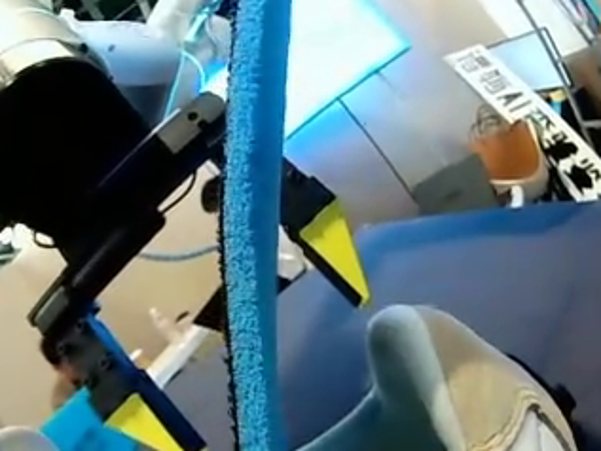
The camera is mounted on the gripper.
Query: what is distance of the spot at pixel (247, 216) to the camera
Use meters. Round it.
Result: Around 0.06 m.
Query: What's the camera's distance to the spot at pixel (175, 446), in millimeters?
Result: Around 126 mm.
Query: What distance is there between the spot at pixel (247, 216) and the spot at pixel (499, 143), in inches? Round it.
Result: Around 70 in.
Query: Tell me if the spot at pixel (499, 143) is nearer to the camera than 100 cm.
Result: No.
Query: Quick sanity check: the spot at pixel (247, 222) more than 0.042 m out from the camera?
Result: Yes.
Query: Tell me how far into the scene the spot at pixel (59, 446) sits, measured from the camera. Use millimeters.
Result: Around 392 mm.
